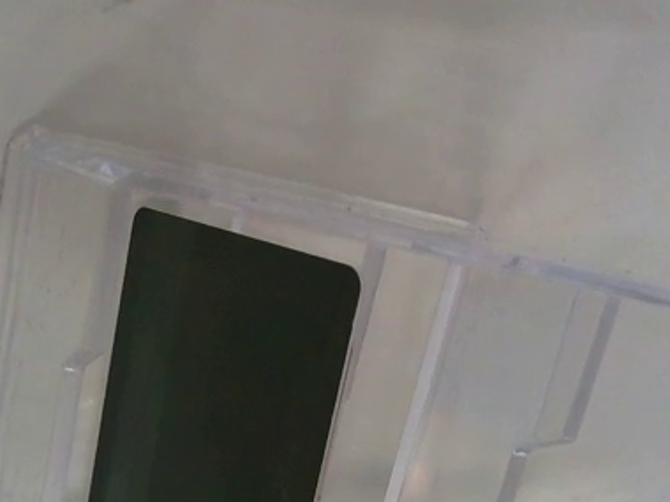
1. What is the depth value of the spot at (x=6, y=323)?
around 12.4cm
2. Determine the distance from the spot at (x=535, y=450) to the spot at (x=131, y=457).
around 9.7cm
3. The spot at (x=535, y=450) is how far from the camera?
around 16.8cm
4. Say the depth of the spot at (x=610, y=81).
around 15.7cm
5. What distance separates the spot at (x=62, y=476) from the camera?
around 12.8cm
